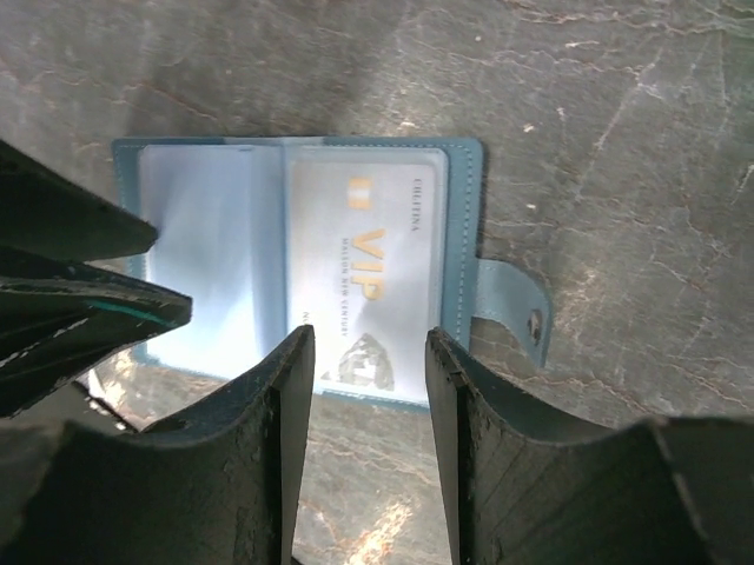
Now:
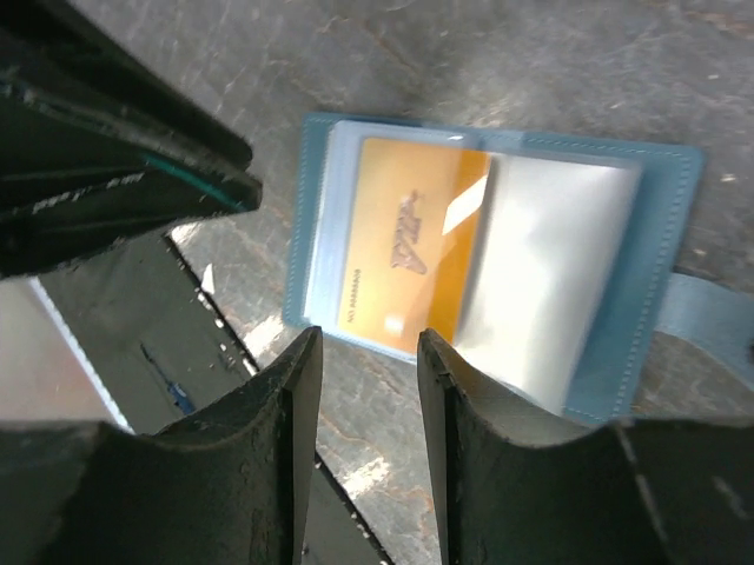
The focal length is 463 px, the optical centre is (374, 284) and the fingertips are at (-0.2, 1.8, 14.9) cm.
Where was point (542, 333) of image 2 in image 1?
[403, 331]
